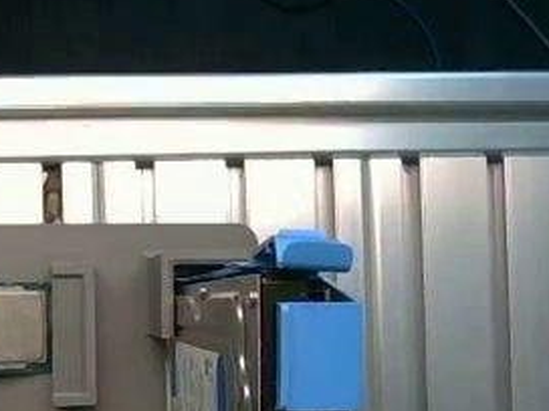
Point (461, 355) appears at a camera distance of 373 millimeters.
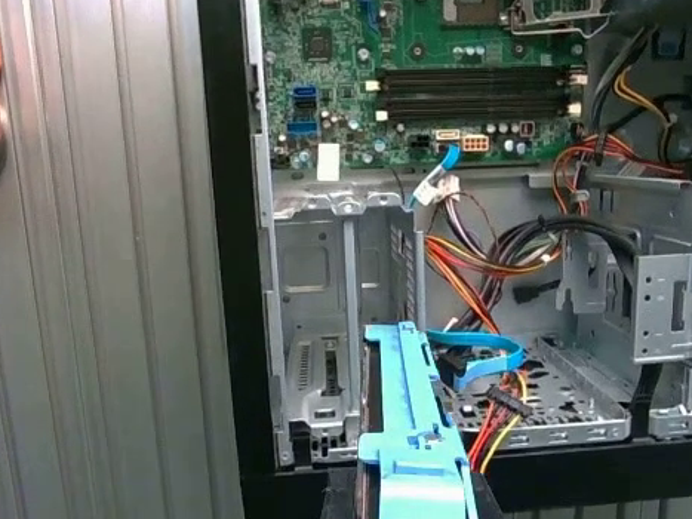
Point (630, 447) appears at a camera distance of 311 millimeters.
